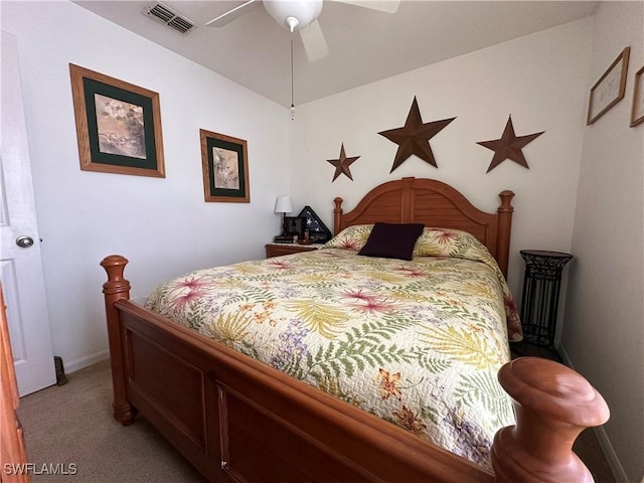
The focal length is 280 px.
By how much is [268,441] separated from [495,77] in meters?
3.00

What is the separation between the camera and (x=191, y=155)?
2580mm

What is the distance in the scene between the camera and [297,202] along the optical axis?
364 cm

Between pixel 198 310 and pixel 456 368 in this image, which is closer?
pixel 456 368

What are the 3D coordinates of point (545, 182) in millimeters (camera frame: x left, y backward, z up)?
(-1813, -2230, 477)

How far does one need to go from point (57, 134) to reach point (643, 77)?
10.9ft

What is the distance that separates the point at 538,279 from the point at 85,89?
11.7ft

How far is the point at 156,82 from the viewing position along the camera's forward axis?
2.30 metres

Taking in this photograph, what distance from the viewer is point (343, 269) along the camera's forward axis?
167 cm

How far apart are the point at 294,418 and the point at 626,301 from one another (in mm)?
1596

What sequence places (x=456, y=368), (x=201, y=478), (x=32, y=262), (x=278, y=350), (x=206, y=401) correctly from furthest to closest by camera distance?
(x=32, y=262)
(x=201, y=478)
(x=206, y=401)
(x=278, y=350)
(x=456, y=368)

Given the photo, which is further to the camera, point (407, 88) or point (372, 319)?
point (407, 88)

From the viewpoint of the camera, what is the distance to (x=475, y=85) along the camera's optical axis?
2.44 meters

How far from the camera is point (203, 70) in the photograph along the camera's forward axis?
262cm

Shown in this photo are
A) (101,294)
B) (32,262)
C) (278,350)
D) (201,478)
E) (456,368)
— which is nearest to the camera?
(456,368)

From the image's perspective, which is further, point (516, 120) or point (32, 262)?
point (516, 120)

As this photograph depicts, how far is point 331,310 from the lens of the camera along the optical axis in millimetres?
953

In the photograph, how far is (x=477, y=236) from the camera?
2.46 meters

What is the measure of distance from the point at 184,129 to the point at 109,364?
2.02 m

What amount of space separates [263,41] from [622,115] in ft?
7.99

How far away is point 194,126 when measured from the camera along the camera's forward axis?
2.59 meters

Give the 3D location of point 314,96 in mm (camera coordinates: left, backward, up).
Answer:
(89, -3256, 1718)

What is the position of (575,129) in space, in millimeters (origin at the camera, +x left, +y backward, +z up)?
(-1934, -2105, 857)
